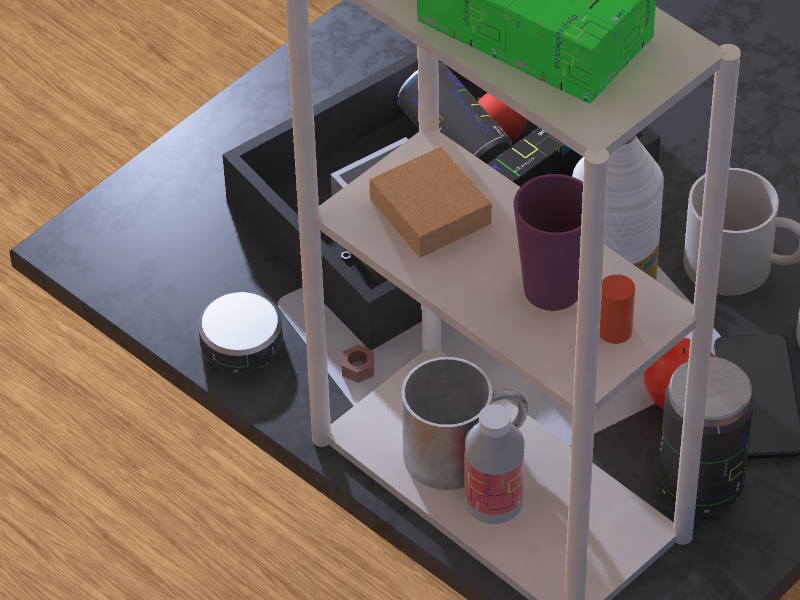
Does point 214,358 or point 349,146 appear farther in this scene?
point 349,146

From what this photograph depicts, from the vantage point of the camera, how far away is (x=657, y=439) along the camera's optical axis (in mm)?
2905

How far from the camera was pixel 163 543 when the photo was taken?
379.1 centimetres

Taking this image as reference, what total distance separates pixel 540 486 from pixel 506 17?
69.3 cm

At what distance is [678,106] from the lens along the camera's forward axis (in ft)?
10.531

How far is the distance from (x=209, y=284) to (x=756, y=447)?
1.957ft

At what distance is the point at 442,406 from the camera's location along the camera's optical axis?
2888mm

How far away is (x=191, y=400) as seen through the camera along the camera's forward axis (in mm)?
3947

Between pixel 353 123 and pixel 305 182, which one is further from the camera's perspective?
pixel 353 123

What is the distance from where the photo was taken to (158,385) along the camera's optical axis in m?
3.966

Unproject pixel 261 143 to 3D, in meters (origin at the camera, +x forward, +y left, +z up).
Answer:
(3.078, 0.146, 0.165)

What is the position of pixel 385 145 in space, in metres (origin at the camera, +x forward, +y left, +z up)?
(3.173, 0.016, 0.168)

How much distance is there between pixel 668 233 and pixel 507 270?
511mm

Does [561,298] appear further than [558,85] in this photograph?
Yes

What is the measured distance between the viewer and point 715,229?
2480mm

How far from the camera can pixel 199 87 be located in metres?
4.341

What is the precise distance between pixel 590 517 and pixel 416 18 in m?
0.658

